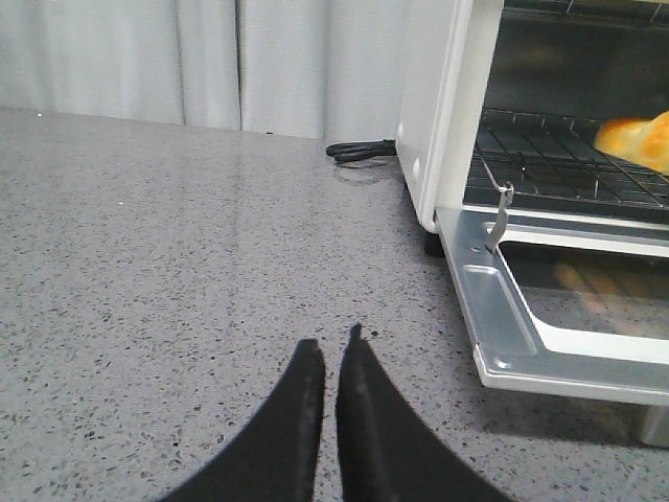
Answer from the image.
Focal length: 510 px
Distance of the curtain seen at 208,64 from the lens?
Roughly 61.8 centimeters.
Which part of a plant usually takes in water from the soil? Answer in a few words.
The roots
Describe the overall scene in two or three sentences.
A small white oven with its door open stands at the right of a speckled grey surface, with a yellow-orange item on the rack inside. A bundled black cord lies behind it, in front of a pale backdrop with vertical folds. The dark tips of a gripper reach in from the bottom.
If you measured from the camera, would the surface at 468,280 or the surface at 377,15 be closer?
The surface at 468,280.
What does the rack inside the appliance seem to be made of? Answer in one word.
Metal
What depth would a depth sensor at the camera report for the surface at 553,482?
Roughly 19.7 centimeters.
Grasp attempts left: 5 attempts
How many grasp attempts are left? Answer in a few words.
5 attempts
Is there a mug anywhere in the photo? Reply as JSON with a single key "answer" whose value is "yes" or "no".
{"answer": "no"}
